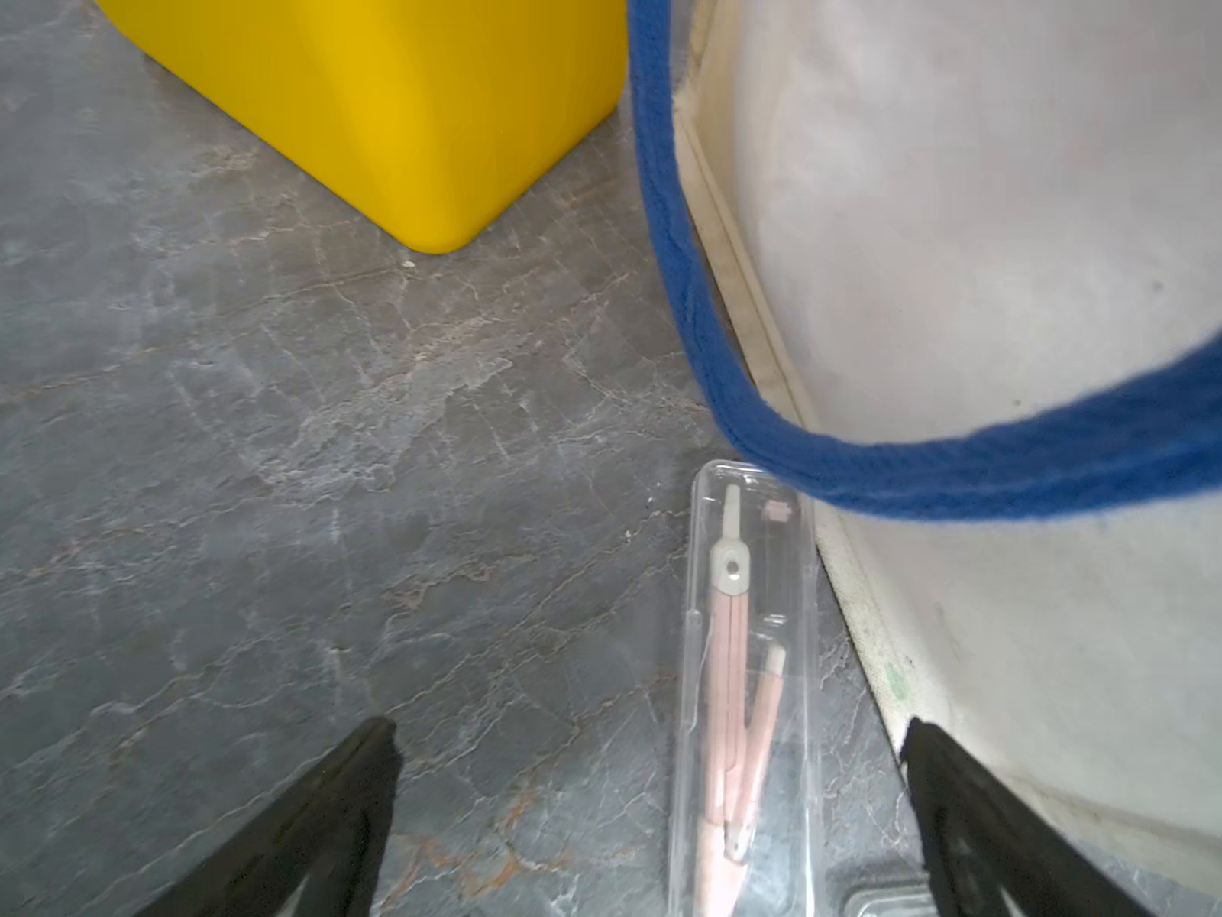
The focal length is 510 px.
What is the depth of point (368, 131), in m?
0.166
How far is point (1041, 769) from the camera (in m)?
0.136
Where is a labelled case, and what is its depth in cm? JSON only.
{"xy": [748, 797], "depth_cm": 16.0}
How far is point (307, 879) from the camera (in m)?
0.080
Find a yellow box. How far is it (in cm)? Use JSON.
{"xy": [428, 103], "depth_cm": 16.4}
